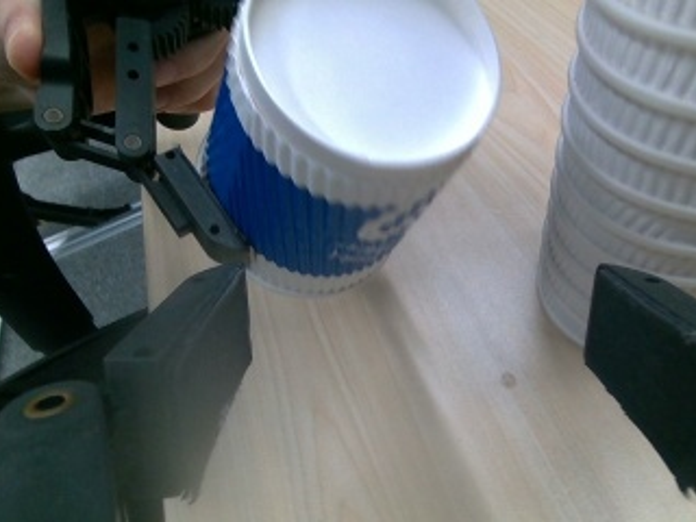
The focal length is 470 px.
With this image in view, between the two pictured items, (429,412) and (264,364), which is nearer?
(429,412)

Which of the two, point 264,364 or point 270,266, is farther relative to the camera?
point 264,364

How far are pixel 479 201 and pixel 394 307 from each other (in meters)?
0.078

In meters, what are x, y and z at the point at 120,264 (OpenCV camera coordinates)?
(-0.522, 0.008, 1.119)

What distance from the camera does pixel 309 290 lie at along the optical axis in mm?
155

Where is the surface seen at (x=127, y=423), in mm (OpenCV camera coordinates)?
(-29, 21, 64)

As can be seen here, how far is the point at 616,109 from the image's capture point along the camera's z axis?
0.373 ft

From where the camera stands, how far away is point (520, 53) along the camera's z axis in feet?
1.053

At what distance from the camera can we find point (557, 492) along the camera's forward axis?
0.165 metres

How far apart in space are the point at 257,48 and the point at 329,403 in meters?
0.154

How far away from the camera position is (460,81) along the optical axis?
10.1cm

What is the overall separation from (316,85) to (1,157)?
0.350 metres

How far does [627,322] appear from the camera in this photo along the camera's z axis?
3.23 inches

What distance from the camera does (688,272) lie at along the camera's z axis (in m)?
0.134

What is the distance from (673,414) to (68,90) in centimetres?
16.7

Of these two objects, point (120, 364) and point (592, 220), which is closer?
point (120, 364)

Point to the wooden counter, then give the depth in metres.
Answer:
[405,414], 0.195 metres

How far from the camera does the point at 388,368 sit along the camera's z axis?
0.209 metres
